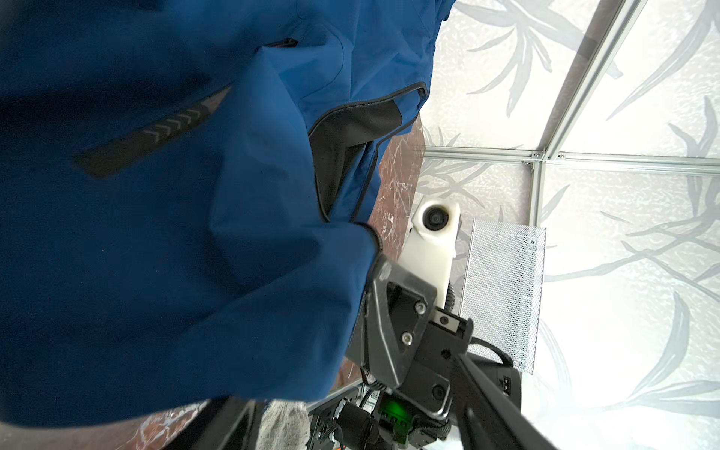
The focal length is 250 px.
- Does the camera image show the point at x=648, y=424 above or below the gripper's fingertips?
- below
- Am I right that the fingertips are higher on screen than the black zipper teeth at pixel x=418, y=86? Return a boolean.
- false
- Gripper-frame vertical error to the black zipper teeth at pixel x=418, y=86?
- 9.1 centimetres up
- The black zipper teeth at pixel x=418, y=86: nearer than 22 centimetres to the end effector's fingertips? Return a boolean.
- false
